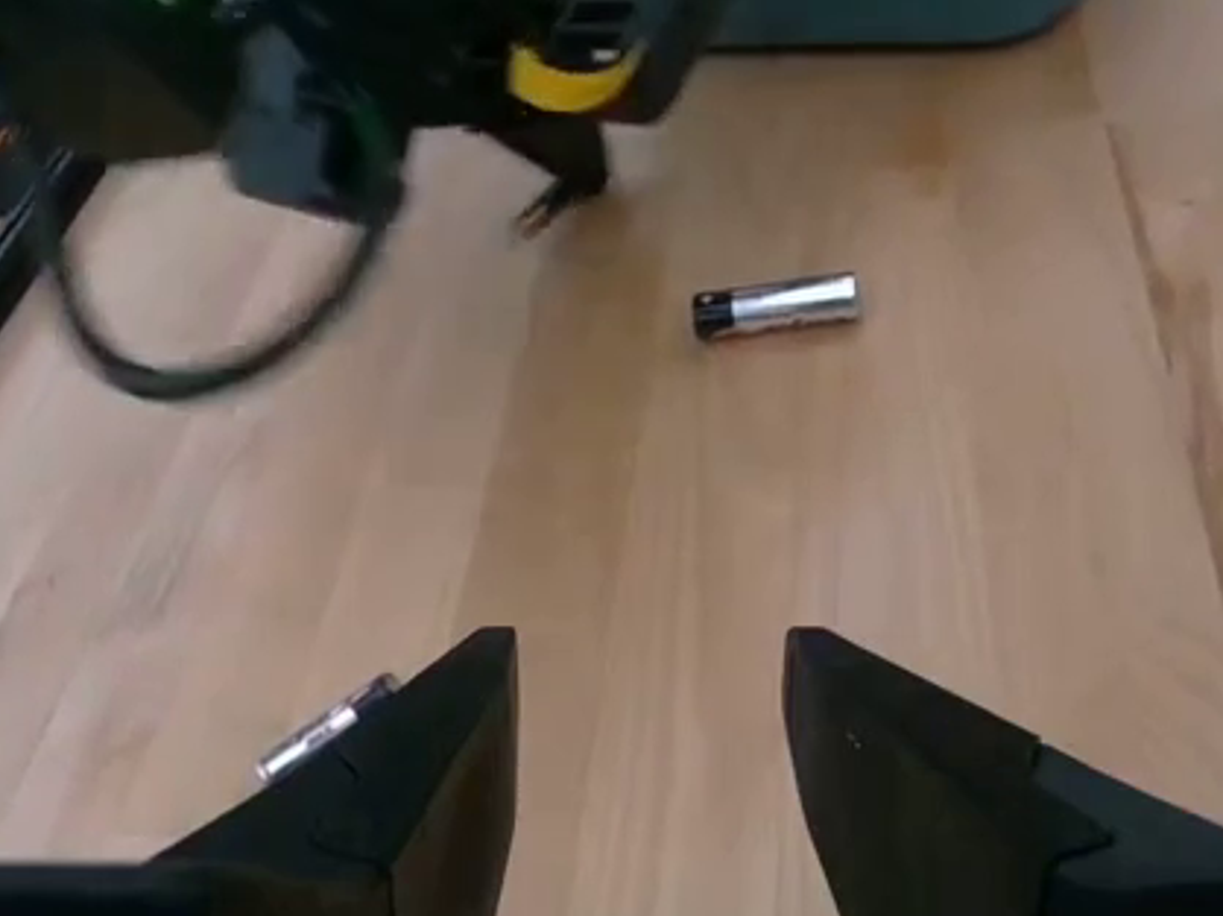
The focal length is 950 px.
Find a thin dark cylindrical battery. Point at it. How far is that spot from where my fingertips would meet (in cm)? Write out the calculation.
Where the fingertips would meet: pixel (669, 672), depth ~ 11.0 cm
Thin dark cylindrical battery: pixel (811, 302), depth ~ 27.9 cm
Ahead = object depth - fingertip depth = 27.9 - 11.0 = 16.9 cm
Right of the fingertips ~ 5.8 cm
Down from the fingertips ~ -7.9 cm
Distance = sqrt(ahead**2 + right**2 + down**2) = sqrt(16.9**2 + 5.8**2 + (-7.9)**2) = 19.5 cm
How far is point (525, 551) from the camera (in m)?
0.274
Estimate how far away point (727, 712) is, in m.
0.225
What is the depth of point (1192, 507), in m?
0.214
